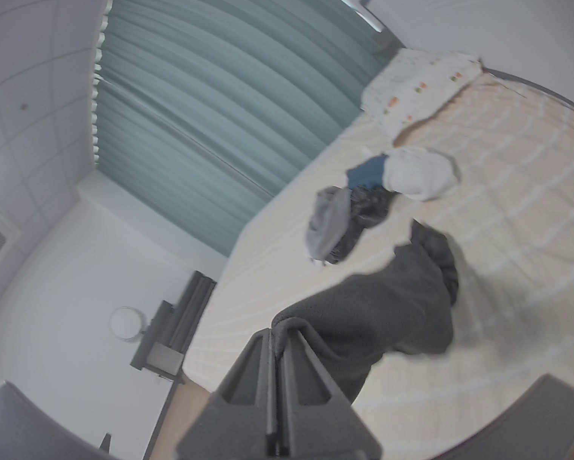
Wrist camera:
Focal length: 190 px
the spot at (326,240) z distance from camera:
0.53 m
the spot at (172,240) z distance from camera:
2.75 m
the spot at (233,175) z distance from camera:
2.02 m
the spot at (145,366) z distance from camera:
1.82 m
